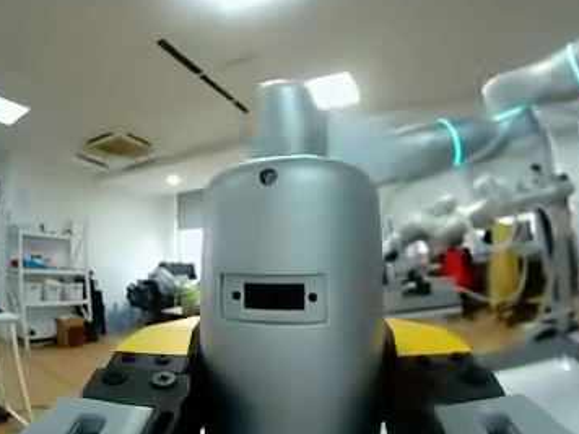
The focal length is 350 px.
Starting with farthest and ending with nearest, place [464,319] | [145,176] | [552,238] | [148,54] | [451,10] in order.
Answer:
[145,176]
[464,319]
[148,54]
[451,10]
[552,238]

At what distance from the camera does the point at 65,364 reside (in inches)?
108.19

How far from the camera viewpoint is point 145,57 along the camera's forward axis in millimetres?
2378

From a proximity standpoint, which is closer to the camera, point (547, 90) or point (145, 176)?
point (547, 90)

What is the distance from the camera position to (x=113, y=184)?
5115 mm

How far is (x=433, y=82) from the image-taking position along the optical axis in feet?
10.35

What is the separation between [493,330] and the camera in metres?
2.94

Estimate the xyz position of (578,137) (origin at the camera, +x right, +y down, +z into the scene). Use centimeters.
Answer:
(438.2, -104.9, 376.5)

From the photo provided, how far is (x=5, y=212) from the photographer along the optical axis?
3468 millimetres

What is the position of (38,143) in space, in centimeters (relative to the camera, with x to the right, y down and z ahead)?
(-326.0, -82.8, 351.6)

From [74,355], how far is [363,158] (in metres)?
4.07

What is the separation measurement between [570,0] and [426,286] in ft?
8.47

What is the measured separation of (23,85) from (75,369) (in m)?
2.73

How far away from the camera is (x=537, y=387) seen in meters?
0.37

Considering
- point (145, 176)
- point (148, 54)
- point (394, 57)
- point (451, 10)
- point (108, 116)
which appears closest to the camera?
point (451, 10)

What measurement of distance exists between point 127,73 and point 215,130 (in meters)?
1.55

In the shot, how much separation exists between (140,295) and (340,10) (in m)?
4.63

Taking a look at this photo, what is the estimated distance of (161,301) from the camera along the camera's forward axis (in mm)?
4966

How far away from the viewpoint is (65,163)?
4.27m

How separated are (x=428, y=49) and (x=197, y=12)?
196.4cm

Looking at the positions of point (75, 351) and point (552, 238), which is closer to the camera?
point (552, 238)

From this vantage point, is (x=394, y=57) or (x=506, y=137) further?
(x=394, y=57)

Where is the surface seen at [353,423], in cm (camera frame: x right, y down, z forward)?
(1.6, 5.3, 7.6)
